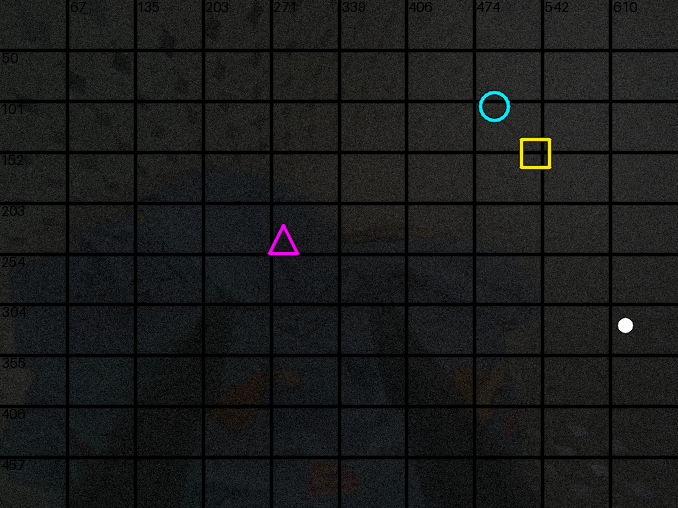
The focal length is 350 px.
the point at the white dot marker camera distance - 144 mm.
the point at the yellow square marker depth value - 136 mm.
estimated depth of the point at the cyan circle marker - 134 mm.
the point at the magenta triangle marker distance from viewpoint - 126 mm.
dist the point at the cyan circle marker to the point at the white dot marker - 101 mm.
